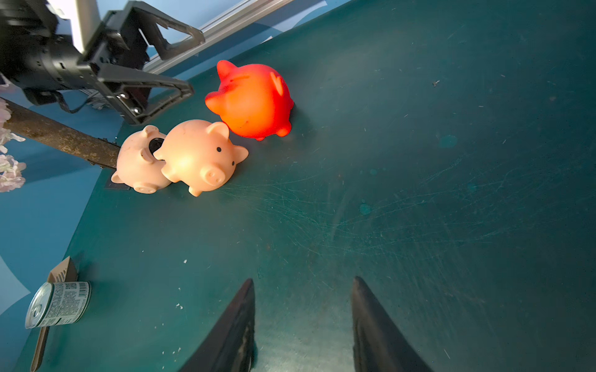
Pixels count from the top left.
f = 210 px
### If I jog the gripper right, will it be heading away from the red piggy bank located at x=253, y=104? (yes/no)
Yes.

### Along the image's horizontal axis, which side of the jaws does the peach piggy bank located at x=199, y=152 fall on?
left

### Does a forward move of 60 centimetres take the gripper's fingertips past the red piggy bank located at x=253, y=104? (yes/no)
Yes.

